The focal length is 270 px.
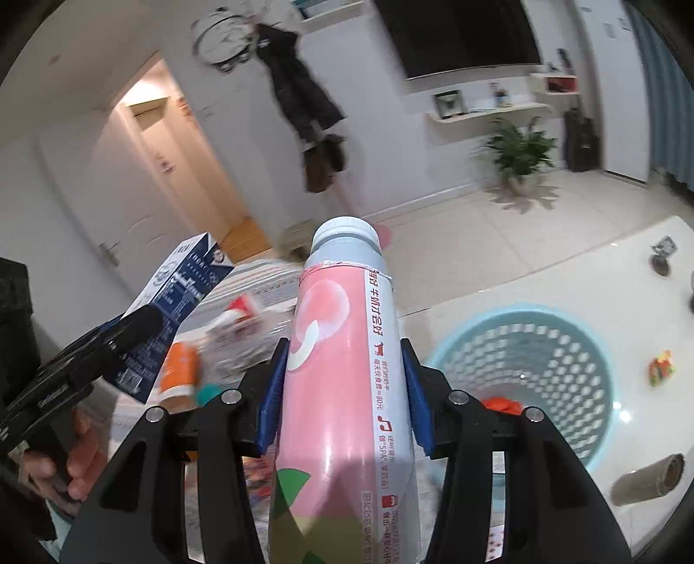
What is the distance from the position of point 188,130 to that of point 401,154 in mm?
2698

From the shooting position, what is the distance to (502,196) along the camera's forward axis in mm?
1583

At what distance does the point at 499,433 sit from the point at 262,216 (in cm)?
206.4

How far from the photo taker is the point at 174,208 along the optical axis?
2068mm

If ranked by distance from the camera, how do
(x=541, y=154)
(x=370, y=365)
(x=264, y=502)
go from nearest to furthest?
(x=370, y=365), (x=264, y=502), (x=541, y=154)

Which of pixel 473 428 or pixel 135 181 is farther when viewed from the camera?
pixel 135 181

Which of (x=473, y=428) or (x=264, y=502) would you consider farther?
(x=264, y=502)

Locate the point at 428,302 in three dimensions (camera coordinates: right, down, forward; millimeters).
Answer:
(392, 98, 1251)

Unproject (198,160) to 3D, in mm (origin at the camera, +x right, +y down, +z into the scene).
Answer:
(-1883, -1543, 2767)

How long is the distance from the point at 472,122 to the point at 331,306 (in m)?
1.91

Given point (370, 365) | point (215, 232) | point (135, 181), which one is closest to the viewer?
point (370, 365)

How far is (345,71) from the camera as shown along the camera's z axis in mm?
1249

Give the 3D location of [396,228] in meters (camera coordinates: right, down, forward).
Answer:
(0.339, -0.366, 1.791)

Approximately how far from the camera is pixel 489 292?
0.66m

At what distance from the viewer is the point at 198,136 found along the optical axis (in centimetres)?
257.1

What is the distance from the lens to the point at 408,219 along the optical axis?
1.80 metres

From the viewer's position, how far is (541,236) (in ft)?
3.97

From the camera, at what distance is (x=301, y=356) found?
0.09 m

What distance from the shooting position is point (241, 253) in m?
2.59

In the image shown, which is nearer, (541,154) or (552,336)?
(552,336)

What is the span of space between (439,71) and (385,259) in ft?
4.15

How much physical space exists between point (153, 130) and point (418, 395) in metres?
3.58

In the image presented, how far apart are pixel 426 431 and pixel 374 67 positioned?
178.3 centimetres
